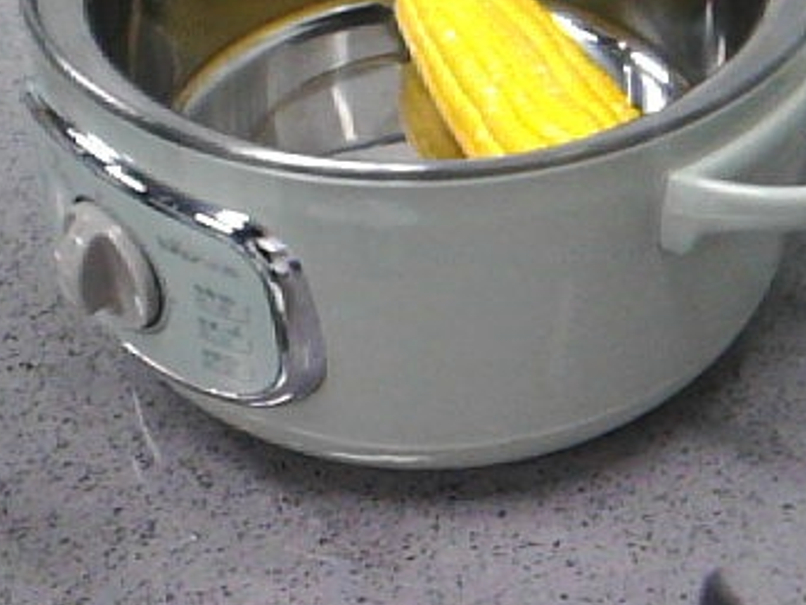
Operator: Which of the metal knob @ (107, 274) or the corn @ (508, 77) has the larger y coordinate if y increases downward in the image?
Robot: the metal knob
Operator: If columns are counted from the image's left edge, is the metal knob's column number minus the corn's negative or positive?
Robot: negative
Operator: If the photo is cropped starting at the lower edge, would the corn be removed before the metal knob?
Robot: no
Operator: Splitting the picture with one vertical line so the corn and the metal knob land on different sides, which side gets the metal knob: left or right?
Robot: left
